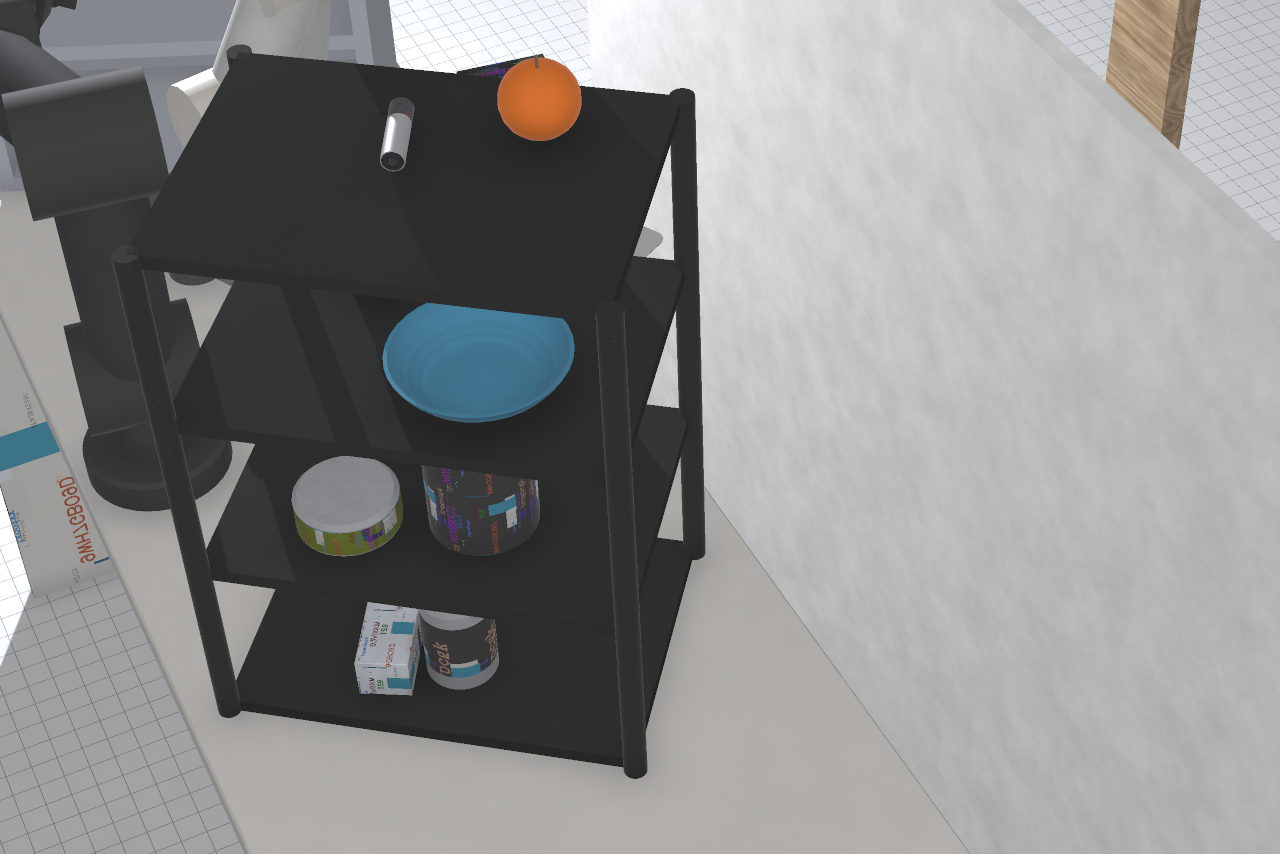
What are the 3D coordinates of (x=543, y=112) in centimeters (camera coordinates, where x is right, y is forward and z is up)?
(-6.8, 175.0, 22.3)

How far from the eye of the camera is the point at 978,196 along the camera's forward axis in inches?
87.98

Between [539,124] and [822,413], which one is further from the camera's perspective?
[822,413]

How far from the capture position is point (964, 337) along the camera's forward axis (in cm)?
235.9

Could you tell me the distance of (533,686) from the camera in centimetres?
203.9

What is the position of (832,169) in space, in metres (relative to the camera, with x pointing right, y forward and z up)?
(0.196, 2.513, 0.262)

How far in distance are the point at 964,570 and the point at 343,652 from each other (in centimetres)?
75.0

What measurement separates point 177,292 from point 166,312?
34.3cm

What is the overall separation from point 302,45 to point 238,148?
1.281 feet

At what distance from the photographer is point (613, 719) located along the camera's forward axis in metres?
2.010

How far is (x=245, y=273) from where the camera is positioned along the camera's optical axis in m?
1.698

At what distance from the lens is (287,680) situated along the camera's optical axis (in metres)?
2.052

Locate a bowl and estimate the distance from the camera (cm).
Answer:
(476, 361), 184.9 cm

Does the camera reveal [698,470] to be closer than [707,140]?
Yes

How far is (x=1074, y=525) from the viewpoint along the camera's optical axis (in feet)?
7.470

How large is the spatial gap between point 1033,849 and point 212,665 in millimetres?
1018

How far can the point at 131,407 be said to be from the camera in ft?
7.031

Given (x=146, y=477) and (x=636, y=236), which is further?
(x=146, y=477)
